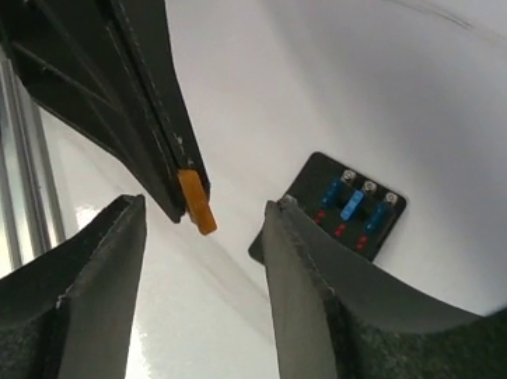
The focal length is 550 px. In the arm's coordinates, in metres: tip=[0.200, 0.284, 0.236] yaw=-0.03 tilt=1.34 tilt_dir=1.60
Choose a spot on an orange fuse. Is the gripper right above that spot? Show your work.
Orange fuse: pixel (198, 200)
Going straight down, the gripper lands at: (202, 220)
Offset right in the image ≈ -0.001 m
Offset up in the image ≈ 0.006 m
Image right, in the arm's axes = (cos(yaw), sin(yaw)) = (cos(-0.03), sin(-0.03)) = (1.000, -0.030)
Image up, in the arm's axes = (-sin(yaw), cos(yaw)) = (0.030, 1.000)
Move = offset right * image right + offset up * image up = -0.001 * (1.000, -0.030) + 0.006 * (0.030, 1.000) = (-0.001, 0.006) m
New position = tip + move = (0.200, 0.284) + (-0.001, 0.006) = (0.199, 0.290) m
Length of the move = sqrt((-0.001)^2 + 0.006^2) = 0.006 m
Lined up (within 0.02 m)? 0.006 < 0.02, so yes
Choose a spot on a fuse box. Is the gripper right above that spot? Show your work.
Fuse box: pixel (350, 209)
Going straight down, the gripper lands at: (202, 220)
Offset right in the image ≈ 0.046 m
Offset up in the image ≈ 0.060 m
Image right, in the arm's axes = (cos(yaw), sin(yaw)) = (cos(-0.03), sin(-0.03)) = (1.000, -0.030)
Image up, in the arm's axes = (-sin(yaw), cos(yaw)) = (0.030, 1.000)
Move = offset right * image right + offset up * image up = 0.046 * (1.000, -0.030) + 0.060 * (0.030, 1.000) = (0.048, 0.059) m
New position = tip + move = (0.200, 0.284) + (0.048, 0.059) = (0.248, 0.343) m
Length of the move = sqrt(0.048^2 + 0.059^2) = 0.076 m
Lined up (within 0.02 m)? 0.076 >= 0.02, so no
